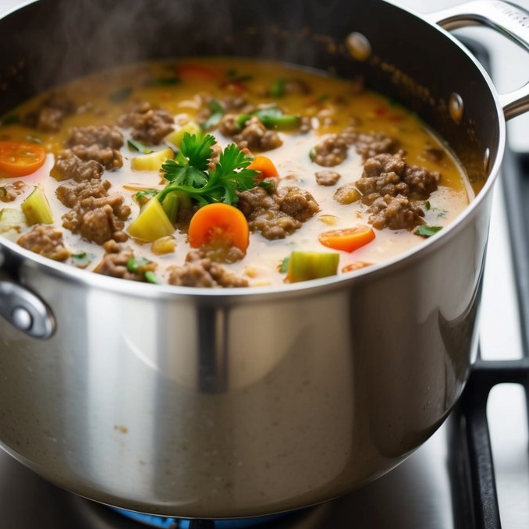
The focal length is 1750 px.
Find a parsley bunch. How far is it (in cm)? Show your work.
Position in the image: (206, 176)
Endpoints: (161, 168), (259, 175)
Apparent span = sqrt((259 - 161)^2 + (175 - 168)^2) = 98 px
Actual span ≈ 4.0 cm
Distance = focal length * actual span / apparent span = 1750 * 4.0 / 98 = 71.4 cm
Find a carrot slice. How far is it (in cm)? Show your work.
Position in the image: (219, 225)
Endpoints: (189, 224), (247, 228)
Apparent span = sqrt((247 - 189)^2 + (228 - 224)^2) = 58 px
Actual span ≈ 2.4 cm
Distance = focal length * actual span / apparent span = 1750 * 2.4 / 58 = 72.4 cm
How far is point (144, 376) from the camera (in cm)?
60.9
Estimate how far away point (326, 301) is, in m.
0.597
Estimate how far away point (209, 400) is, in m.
0.611
